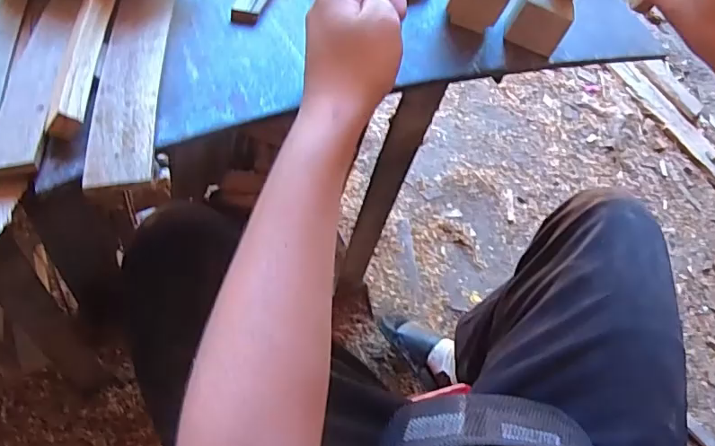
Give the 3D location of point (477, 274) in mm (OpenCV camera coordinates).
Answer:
(273, 119, 1238)

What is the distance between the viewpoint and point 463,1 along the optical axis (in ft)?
1.507

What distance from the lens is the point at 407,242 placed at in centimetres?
119.8

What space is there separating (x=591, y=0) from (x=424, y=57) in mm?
270

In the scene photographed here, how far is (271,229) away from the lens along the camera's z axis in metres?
0.321

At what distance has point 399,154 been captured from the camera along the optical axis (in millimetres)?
719

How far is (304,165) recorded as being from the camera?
33.0 cm

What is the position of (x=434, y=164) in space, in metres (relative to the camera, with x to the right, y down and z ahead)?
(0.188, -0.146, 1.369)

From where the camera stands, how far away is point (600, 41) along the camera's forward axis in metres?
0.524

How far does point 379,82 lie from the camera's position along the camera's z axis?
13.64 inches

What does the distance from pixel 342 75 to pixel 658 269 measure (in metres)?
0.391

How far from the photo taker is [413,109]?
646mm

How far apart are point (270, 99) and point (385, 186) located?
0.404 m

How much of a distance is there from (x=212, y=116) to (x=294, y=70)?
75 mm

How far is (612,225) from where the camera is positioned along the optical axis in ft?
1.795

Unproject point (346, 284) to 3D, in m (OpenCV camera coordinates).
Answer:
(-0.020, 0.113, 1.032)
